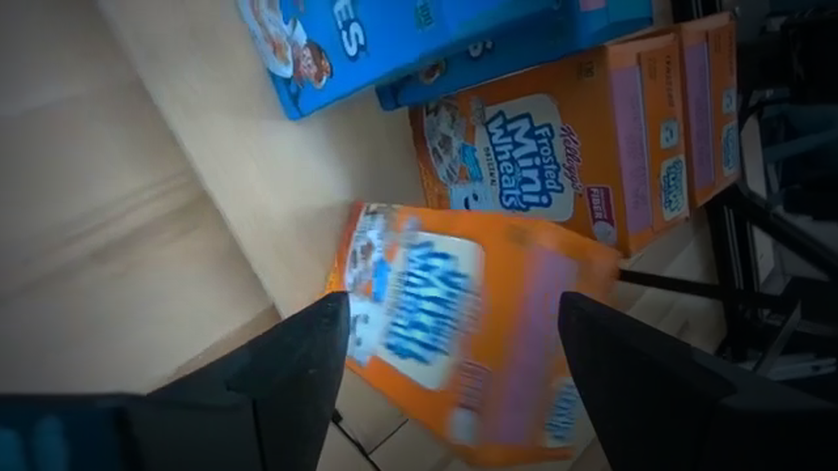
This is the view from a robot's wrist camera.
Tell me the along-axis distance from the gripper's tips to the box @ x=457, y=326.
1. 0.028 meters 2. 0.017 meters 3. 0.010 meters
1.
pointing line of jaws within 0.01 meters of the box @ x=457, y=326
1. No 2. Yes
1.
